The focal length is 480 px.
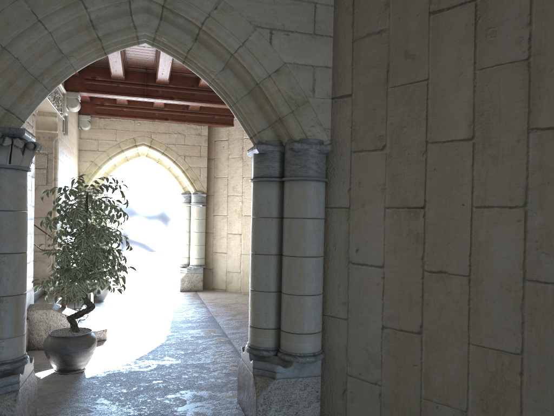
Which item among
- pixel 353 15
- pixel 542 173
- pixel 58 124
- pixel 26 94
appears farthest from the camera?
pixel 58 124

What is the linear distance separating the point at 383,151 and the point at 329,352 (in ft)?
4.21

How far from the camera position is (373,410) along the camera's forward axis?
9.12 ft

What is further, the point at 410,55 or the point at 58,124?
the point at 58,124

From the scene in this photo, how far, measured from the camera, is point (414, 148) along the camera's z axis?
2.60m

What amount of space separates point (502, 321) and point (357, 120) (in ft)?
4.50

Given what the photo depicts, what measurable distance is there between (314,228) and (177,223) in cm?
771

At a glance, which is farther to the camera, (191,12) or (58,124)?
(58,124)

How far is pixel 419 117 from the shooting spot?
258cm

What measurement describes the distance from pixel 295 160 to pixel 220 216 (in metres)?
5.87

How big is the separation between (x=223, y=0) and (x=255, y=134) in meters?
0.77

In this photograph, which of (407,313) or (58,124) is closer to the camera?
(407,313)

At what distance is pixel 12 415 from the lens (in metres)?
2.47

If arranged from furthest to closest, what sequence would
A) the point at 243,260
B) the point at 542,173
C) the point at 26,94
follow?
the point at 243,260
the point at 26,94
the point at 542,173

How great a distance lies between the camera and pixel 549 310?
6.96ft

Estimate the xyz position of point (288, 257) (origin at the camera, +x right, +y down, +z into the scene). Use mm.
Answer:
(67, 162, 2917)

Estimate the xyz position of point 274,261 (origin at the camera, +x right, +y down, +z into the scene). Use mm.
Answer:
(-15, 193, 2994)

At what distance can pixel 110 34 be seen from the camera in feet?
8.94

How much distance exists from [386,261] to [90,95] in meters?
5.41

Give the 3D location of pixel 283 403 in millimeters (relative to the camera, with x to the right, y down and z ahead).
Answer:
(40, 1032, 2863)

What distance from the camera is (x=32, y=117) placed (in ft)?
15.0

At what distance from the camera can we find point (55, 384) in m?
3.61

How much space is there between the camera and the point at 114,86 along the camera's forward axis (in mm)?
6543
